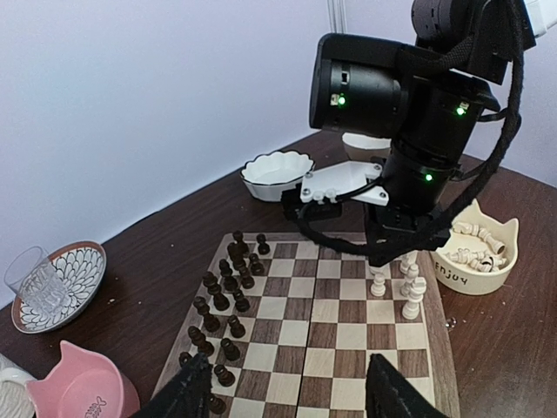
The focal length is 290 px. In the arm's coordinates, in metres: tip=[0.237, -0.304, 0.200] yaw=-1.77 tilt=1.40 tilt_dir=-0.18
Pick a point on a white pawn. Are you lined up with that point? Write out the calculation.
White pawn: at (411, 309)
Where the gripper would land if lowered straight down: below the picture
Gap right in the picture ~ 0.106 m
Gap up in the picture ~ 0.123 m
Picture right, in the arm's axes = (cos(yaw), sin(yaw)) = (cos(-1.77), sin(-1.77)) = (-0.198, -0.980)
Picture up, in the arm's axes = (-sin(yaw), cos(yaw)) = (0.980, -0.198)
Move = gap right * picture right + gap up * picture up = 0.106 * (-0.198, -0.980) + 0.123 * (0.980, -0.198) = (0.100, -0.128) m
Goal = tip + move = (0.237, -0.304) + (0.100, -0.128) = (0.337, -0.432) m
Distance to move = sqrt(0.100**2 + (-0.128)**2) = 0.162 m
Lined up (within 0.02 m)? 0.162 >= 0.02, so no
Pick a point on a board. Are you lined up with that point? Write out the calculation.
Board: at (316, 322)
Where the gripper would land if lowered straight down: below the picture
Gap right in the picture ~ 0.009 m
Gap up in the picture ~ 0.131 m
Picture right, in the arm's axes = (cos(yaw), sin(yaw)) = (cos(-1.77), sin(-1.77)) = (-0.198, -0.980)
Picture up, in the arm's axes = (-sin(yaw), cos(yaw)) = (0.980, -0.198)
Move = gap right * picture right + gap up * picture up = 0.009 * (-0.198, -0.980) + 0.131 * (0.980, -0.198) = (0.127, -0.035) m
Goal = tip + move = (0.237, -0.304) + (0.127, -0.035) = (0.364, -0.339) m
Distance to move = sqrt(0.127**2 + (-0.035)**2) = 0.132 m
Lined up (within 0.02 m)? 0.132 >= 0.02, so no
